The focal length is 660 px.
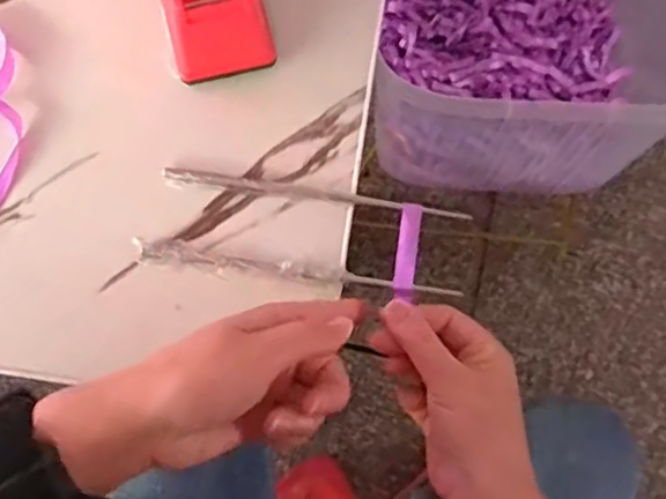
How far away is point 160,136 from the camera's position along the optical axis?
402 mm

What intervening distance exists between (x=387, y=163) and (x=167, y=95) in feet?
1.374

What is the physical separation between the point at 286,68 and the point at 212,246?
0.423 feet

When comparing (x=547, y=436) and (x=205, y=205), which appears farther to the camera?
(x=547, y=436)

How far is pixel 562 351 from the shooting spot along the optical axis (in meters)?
1.093

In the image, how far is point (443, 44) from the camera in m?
0.799

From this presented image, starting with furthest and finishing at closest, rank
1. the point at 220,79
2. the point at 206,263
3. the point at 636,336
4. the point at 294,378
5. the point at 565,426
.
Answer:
the point at 636,336 > the point at 565,426 > the point at 220,79 > the point at 206,263 > the point at 294,378

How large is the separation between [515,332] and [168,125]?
0.824 m

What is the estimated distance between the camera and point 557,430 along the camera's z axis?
1.882 feet

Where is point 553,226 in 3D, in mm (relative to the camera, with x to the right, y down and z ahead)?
(384, -39, 1149)

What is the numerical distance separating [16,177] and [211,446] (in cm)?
20.9

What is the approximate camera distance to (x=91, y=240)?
0.381 m

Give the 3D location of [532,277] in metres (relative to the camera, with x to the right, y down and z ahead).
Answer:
(0.343, 0.049, 1.132)

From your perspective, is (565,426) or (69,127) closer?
(69,127)

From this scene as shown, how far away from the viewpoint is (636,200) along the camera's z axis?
1.187 m

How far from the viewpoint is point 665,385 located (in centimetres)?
108.0

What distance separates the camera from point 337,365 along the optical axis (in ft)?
1.093

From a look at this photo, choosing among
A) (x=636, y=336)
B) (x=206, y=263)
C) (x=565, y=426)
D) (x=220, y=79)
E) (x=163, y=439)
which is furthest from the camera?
(x=636, y=336)

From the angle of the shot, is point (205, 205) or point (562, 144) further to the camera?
point (562, 144)

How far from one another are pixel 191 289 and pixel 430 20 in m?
0.575

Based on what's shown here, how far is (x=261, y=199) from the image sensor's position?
1.283ft

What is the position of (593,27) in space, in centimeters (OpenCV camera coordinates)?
(32.4, -27.6, 81.7)

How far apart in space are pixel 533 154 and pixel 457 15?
0.194 meters
